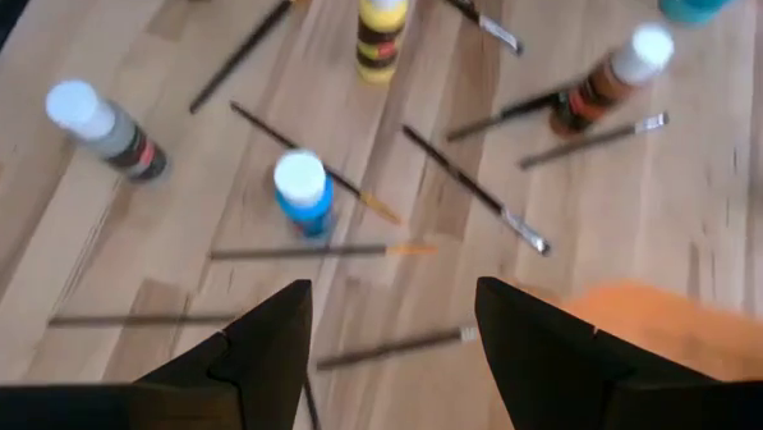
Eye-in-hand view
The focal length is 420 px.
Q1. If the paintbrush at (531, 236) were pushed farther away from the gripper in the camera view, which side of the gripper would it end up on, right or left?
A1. right

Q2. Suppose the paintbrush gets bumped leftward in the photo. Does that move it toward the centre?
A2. yes

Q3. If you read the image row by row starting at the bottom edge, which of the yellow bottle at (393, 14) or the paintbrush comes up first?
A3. the paintbrush

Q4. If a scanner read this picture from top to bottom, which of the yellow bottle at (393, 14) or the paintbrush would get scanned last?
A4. the paintbrush

